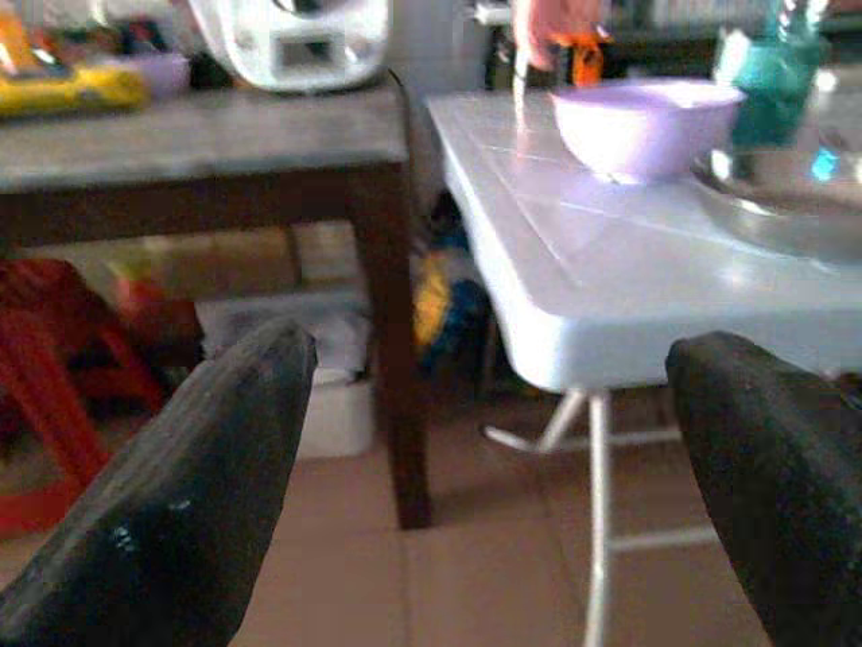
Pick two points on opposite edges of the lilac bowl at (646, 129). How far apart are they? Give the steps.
Real size ≈ 11.9 cm
Edges: (563, 138), (733, 121)
Apparent size = √((733 - 563)² + (138 - 121)²) = 171 px
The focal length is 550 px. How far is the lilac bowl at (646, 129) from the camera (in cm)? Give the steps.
Distance = focal length × real size / apparent size = 550 × 11.9 / 171 = 38.3 cm
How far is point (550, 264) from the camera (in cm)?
31.2
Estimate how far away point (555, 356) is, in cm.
25.6
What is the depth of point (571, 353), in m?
0.25
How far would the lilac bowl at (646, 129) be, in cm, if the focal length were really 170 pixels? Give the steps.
Distance = focal length × real size / apparent size = 170 × 11.9 / 171 = 11.8 cm
